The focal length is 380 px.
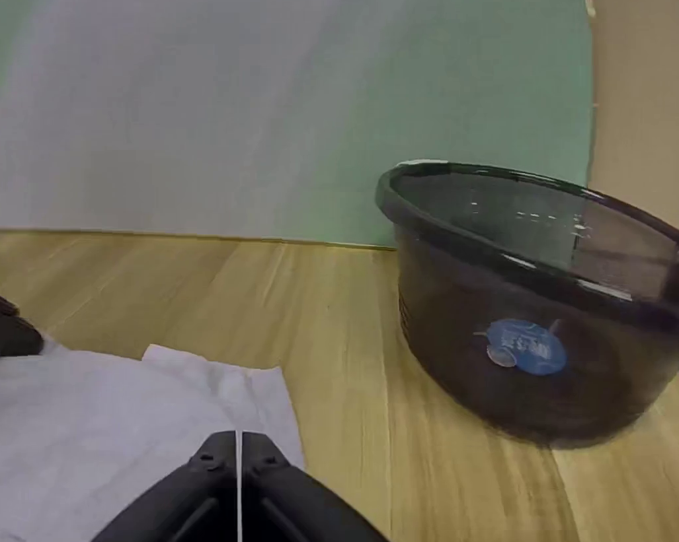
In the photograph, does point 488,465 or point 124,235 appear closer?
point 488,465

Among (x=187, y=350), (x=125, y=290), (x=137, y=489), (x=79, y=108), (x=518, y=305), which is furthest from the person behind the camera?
(x=79, y=108)

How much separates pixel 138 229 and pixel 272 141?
0.278 meters

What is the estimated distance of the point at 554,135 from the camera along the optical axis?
51.5cm

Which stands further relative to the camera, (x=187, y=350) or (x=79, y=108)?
(x=79, y=108)

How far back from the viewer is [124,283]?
1.404 ft

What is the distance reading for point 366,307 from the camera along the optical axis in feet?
1.413

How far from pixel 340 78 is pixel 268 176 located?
7.10 inches

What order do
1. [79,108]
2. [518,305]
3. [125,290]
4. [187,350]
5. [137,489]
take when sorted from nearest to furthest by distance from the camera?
1. [137,489]
2. [518,305]
3. [187,350]
4. [125,290]
5. [79,108]

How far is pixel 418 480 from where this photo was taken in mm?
231

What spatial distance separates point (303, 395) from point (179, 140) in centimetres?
43.3

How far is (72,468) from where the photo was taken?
0.570ft

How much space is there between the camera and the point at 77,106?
18.93 inches

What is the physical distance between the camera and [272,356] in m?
0.335

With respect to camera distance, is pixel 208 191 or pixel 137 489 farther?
pixel 208 191

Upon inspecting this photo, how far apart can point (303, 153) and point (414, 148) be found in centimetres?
16.2

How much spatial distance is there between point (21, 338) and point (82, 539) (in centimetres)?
19.4

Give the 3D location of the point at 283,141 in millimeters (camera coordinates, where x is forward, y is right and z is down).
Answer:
(525, -75, -189)

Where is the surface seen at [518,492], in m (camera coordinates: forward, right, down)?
(0.224, 0.137, 0.151)

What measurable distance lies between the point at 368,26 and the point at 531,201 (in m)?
0.321

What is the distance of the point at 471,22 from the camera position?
1.497ft

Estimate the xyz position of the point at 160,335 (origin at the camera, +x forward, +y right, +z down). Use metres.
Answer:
(0.340, -0.176, 0.066)

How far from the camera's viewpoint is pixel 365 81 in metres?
0.493
